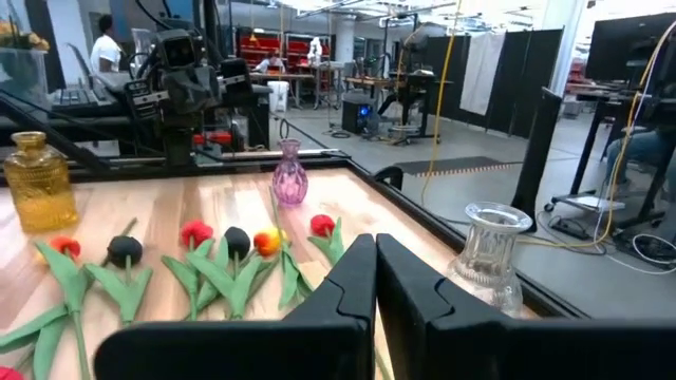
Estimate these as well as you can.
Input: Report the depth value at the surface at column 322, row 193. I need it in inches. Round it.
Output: approximately 26 inches
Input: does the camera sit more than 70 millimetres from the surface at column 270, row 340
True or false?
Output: false
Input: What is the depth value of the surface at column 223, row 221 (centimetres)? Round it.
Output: approximately 52 centimetres
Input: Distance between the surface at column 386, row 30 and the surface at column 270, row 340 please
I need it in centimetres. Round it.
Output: approximately 605 centimetres
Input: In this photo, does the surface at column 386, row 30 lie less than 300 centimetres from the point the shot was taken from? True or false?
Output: false
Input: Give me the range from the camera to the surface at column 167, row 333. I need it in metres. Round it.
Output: approximately 0.03 metres
